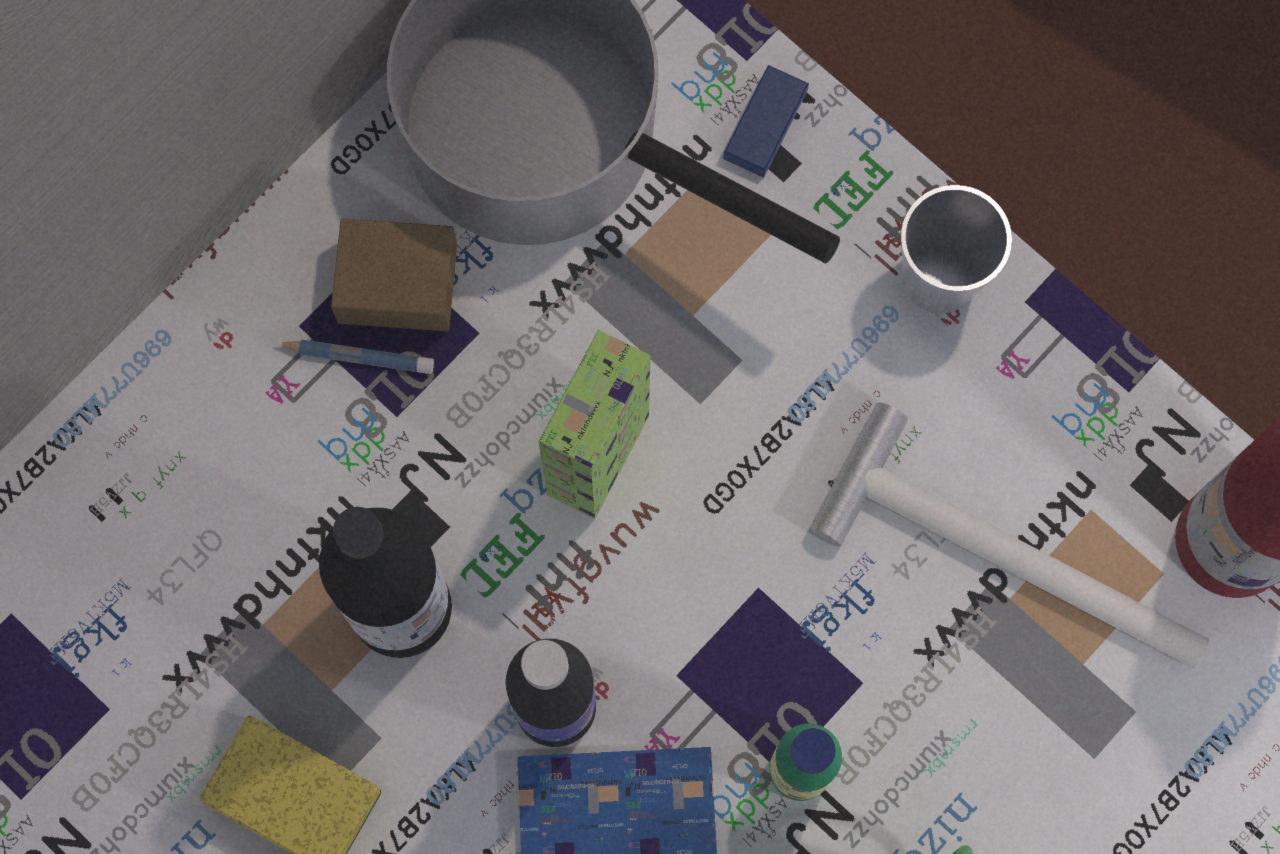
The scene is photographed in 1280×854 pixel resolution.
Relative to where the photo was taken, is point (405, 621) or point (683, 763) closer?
point (405, 621)

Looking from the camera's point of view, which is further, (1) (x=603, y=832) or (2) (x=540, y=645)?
(1) (x=603, y=832)

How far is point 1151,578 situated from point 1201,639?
62 millimetres

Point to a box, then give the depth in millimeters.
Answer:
(596, 424), 1690 millimeters

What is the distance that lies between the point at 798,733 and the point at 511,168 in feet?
1.66

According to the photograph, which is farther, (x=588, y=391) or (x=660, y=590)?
(x=660, y=590)

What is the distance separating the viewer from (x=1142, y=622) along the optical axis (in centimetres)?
181.6

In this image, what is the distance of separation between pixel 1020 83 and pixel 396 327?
4.072ft

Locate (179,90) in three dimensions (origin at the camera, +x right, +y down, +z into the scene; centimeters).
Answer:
(-30.8, -22.5, 165.6)

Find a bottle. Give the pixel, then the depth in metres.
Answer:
(805, 762), 1.681 metres

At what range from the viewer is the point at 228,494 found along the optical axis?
73.34 inches

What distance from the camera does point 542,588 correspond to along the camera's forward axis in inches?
72.71

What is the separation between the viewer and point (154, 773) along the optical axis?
5.953ft

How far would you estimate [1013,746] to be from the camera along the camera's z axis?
5.973 feet

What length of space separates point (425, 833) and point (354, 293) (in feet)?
1.32

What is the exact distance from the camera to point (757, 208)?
1775mm

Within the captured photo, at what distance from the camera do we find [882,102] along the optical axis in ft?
9.52

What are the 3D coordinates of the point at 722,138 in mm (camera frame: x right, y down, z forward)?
(64, -225, 1929)

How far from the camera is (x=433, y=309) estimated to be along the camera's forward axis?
1.85 m
